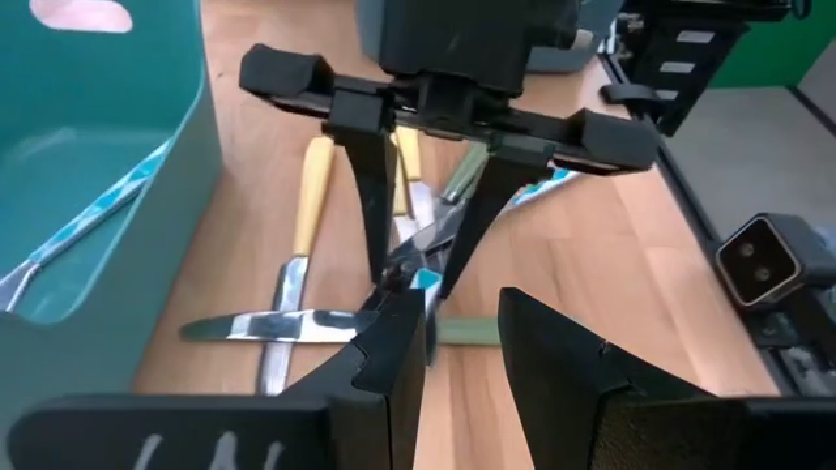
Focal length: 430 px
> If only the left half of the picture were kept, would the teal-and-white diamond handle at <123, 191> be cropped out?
No.
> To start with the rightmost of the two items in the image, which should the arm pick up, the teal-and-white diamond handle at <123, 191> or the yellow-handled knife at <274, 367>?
The yellow-handled knife.
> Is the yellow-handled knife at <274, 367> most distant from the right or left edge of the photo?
Right.
